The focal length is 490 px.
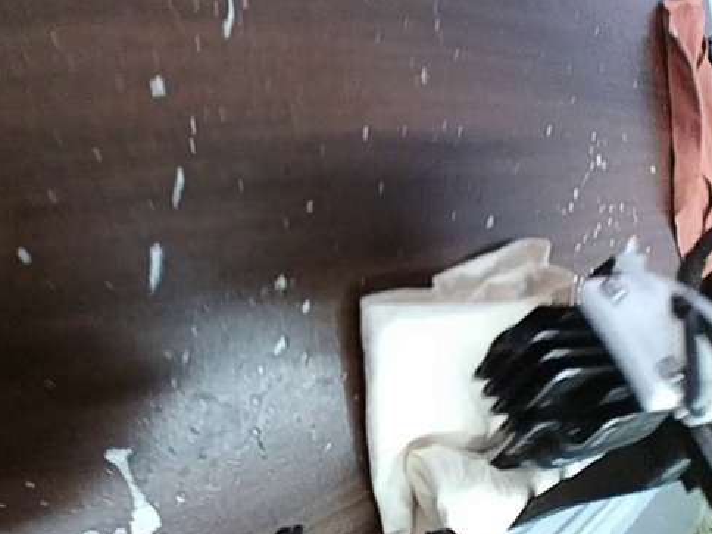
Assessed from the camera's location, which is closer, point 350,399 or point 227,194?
point 227,194

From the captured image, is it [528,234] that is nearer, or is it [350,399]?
[350,399]

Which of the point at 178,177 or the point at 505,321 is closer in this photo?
the point at 178,177

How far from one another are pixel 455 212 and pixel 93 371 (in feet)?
0.477

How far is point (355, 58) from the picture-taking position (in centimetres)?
16.6

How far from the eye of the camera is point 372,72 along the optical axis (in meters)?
0.171

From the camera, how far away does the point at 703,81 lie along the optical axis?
1.376ft

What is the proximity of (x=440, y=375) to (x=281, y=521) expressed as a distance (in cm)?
7.7

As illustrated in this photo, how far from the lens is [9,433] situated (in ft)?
0.340

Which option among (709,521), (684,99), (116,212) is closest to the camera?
(116,212)

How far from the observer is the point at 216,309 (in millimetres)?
141

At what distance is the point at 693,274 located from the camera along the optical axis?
14.9 centimetres

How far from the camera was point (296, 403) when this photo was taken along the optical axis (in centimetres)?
15.8

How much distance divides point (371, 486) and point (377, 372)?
0.169 ft

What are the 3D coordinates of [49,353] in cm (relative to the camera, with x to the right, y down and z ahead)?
(-8.1, 2.2, 11.1)

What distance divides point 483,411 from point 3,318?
0.173 m

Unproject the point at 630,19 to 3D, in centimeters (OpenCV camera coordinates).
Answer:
(21.3, -19.7, 31.6)

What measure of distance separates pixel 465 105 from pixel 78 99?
15.0 cm

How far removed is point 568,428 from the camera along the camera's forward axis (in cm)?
9.6

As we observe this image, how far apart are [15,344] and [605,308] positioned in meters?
0.147

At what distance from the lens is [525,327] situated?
0.348 ft

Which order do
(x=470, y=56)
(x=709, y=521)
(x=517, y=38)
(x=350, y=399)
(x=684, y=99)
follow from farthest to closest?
1. (x=709, y=521)
2. (x=684, y=99)
3. (x=517, y=38)
4. (x=470, y=56)
5. (x=350, y=399)

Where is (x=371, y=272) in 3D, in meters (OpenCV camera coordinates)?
(0.005, 0.002, 0.174)
